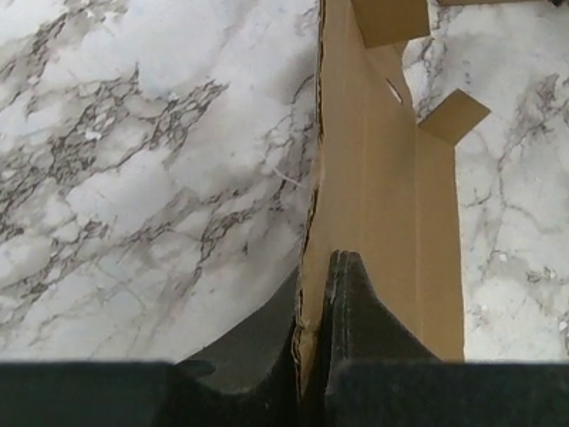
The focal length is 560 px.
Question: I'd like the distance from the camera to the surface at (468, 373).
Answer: 3.2 cm or so.

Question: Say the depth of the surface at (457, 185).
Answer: The surface at (457, 185) sits about 40.7 cm away.

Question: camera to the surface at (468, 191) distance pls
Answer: Its depth is about 40.9 cm.

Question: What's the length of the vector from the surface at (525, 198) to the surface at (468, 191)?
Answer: Close to 5.4 cm.

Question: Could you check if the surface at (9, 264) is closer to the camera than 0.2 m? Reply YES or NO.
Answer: NO.

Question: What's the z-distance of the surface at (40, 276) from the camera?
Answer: Somewhere near 31.3 cm.

